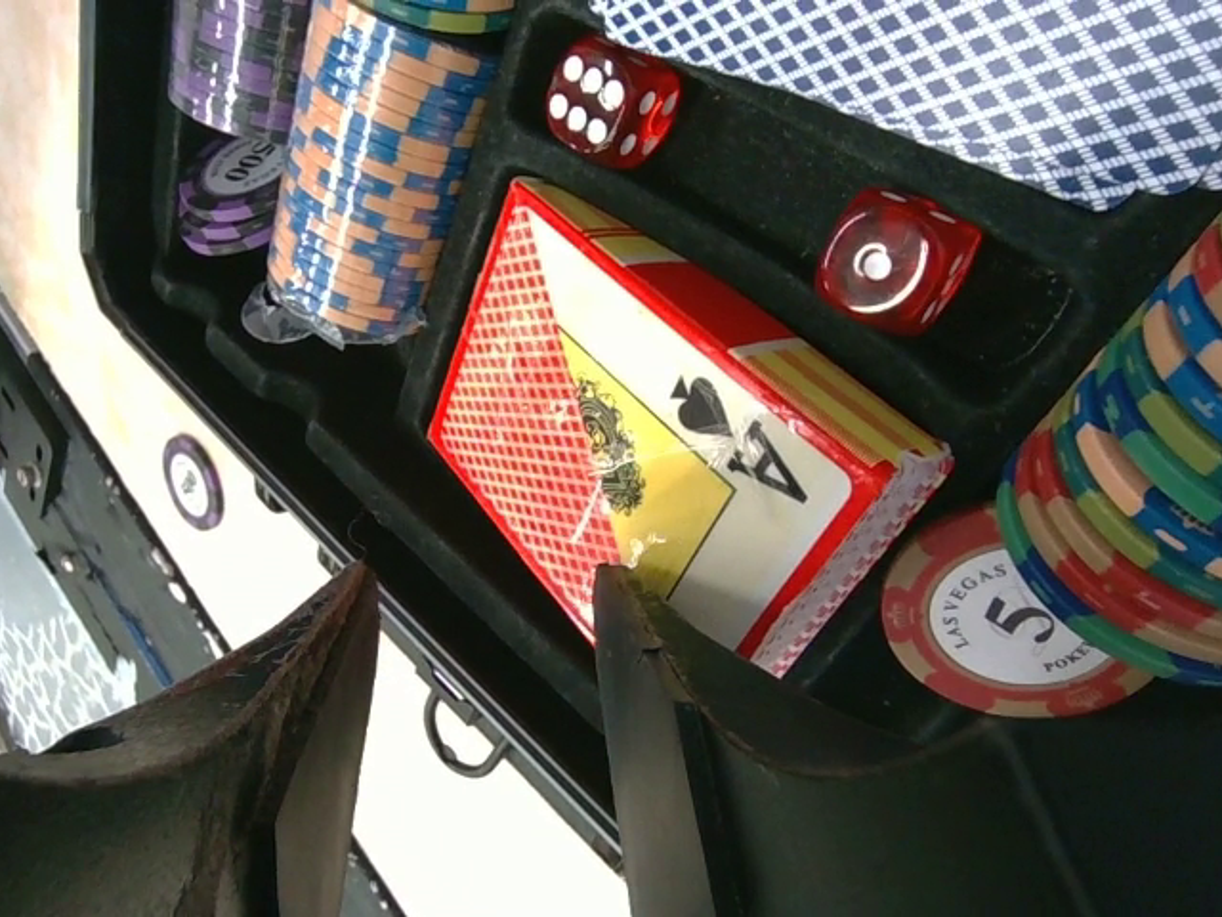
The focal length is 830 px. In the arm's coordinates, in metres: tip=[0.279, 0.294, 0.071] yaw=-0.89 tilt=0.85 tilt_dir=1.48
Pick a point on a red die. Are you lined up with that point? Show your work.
Red die: pixel (896, 258)
Spot straight below the gripper: (560, 540)
Error right in the image ~ 0.054 m
Error up in the image ~ 0.058 m
Image right, in the arm's axes = (cos(yaw), sin(yaw)) = (cos(-0.89), sin(-0.89)) = (0.629, -0.777)
Image up, in the arm's axes = (-sin(yaw), cos(yaw)) = (0.777, 0.629)
Move = error right * image right + error up * image up = 0.054 * (0.629, -0.777) + 0.058 * (0.777, 0.629) = (0.079, -0.005) m
Target = tip + move = (0.279, 0.294) + (0.079, -0.005) = (0.358, 0.289) m
Distance to move = sqrt(0.079**2 + (-0.005)**2) = 0.079 m
Lined up (within 0.02 m)? 0.079 >= 0.02, so no
